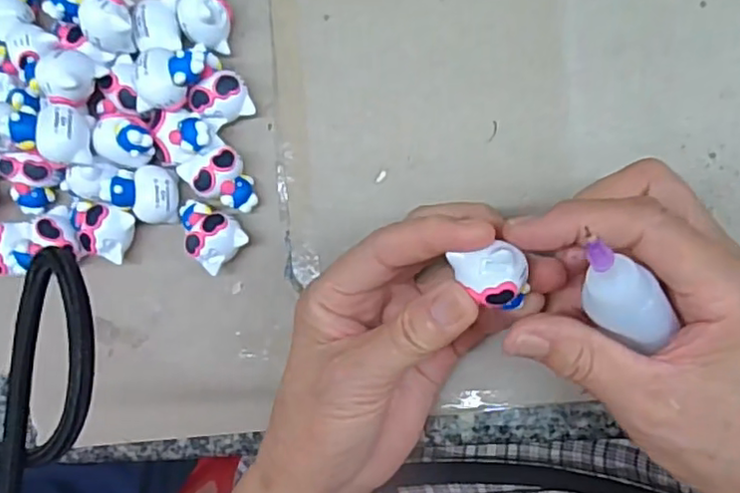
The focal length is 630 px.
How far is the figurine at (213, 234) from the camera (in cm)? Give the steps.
Opposite edges: (181, 206), (233, 259)
True size: about 3.4 cm
Size in the image = sqrt((233 - 181)^2 + (259 - 206)^2) = 74 px
Distance from the camera = focal length * true size / size in the image = 630 * 3.4 / 74 = 28.9 cm
